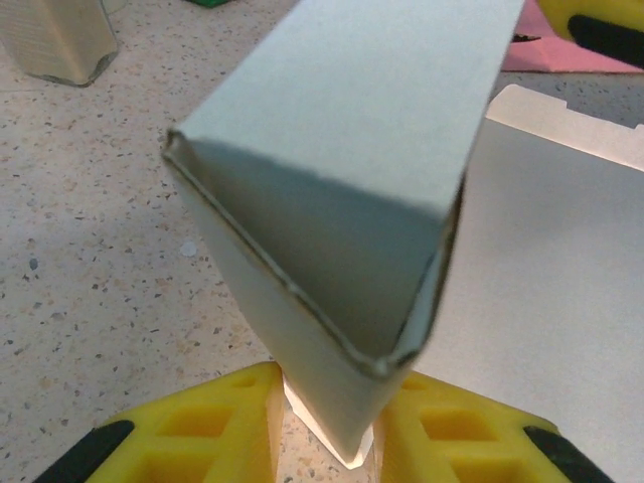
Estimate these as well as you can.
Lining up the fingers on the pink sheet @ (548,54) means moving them 15.0 centimeters to the right and 6.6 centimeters up.
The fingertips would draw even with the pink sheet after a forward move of 23.1 centimeters.
